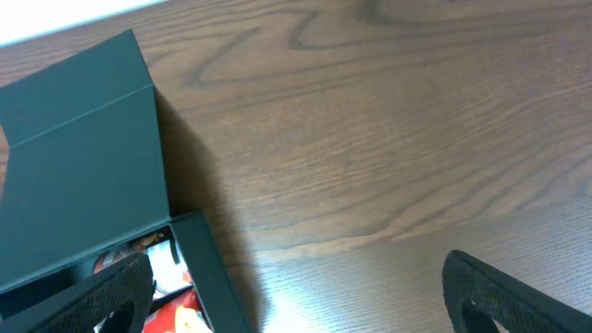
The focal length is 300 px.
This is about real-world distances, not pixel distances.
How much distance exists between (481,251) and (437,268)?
0.054m

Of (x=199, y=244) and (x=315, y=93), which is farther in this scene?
(x=315, y=93)

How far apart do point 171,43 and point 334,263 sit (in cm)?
33.5

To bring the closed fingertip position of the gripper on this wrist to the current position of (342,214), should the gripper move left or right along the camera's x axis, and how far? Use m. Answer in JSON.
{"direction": "right", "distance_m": 0.059}

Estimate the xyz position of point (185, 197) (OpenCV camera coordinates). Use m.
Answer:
(-0.131, 0.040, 0.365)

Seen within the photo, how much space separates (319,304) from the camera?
1.160ft

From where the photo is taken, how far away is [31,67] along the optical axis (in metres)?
0.383

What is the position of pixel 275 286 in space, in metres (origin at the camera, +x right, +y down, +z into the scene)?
(-0.021, 0.144, 0.357)

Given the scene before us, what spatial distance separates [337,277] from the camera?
1.159 feet

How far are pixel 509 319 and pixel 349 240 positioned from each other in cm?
29.6

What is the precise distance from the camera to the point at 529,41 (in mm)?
347

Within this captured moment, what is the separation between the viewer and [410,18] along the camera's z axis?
0.356 m

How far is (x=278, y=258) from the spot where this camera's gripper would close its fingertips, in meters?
0.274

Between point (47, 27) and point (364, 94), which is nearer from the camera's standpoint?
point (364, 94)

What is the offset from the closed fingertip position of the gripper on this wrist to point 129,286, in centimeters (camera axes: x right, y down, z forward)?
(-4.7, 0.0, -1.0)

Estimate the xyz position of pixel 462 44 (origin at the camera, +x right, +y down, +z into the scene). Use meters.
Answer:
(0.200, -0.142, 0.351)

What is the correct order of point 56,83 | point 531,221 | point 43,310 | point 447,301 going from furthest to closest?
point 56,83 > point 531,221 > point 447,301 > point 43,310

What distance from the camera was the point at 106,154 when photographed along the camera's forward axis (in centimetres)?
33.6

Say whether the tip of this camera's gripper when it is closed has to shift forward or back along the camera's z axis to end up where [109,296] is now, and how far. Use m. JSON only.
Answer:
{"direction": "back", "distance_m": 0.017}

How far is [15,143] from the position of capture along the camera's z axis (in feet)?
1.245

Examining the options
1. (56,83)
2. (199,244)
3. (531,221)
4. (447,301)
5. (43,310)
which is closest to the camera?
(43,310)

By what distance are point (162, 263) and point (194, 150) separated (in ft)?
0.449

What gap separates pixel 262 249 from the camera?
1.178 feet

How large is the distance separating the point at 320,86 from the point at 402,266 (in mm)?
234

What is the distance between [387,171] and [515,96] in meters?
0.173

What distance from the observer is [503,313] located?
0.213 feet

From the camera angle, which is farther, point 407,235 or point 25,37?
point 25,37
